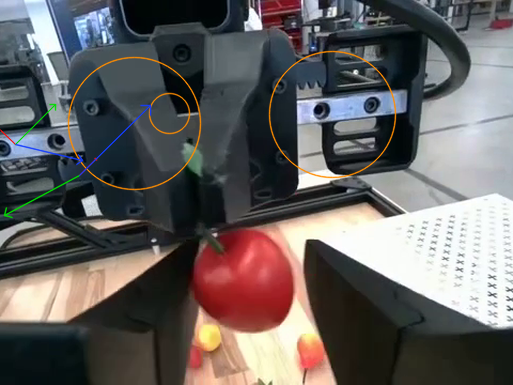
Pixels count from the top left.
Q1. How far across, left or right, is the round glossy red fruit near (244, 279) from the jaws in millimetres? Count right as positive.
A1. -5

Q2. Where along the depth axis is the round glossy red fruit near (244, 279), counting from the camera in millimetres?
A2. 82

